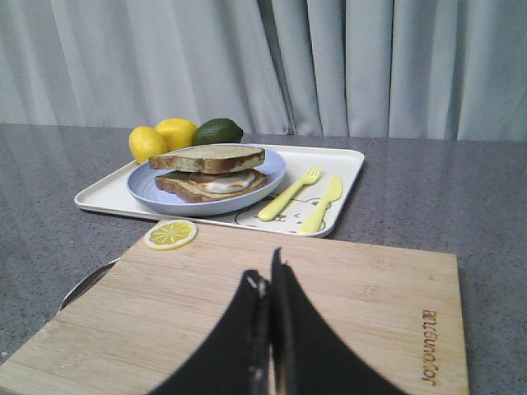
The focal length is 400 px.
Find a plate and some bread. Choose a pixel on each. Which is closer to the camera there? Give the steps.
Plate: at (142, 187), depth: about 57.0 cm
Bread: at (212, 158), depth: about 50.4 cm
Depths: 50.4 < 57.0
Closer to the camera: bread
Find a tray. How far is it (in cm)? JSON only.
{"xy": [109, 197], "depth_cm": 59.5}
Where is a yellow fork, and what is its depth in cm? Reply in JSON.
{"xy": [269, 211], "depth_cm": 50.3}
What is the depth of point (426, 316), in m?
0.317
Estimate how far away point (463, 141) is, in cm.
68.1
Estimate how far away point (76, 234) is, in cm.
51.0
